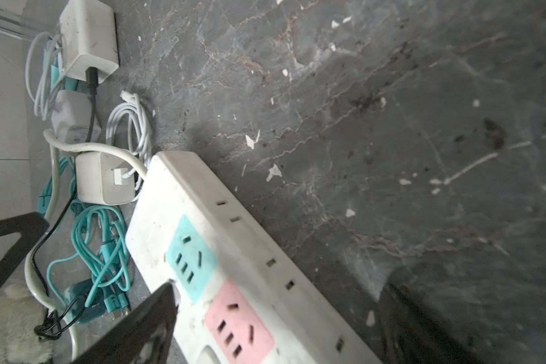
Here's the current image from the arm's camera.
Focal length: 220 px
the power strip at 254,314 lateral offset from jaws (inches) = left: 0.5
camera depth of the power strip at 254,314 (inches) = 3.8
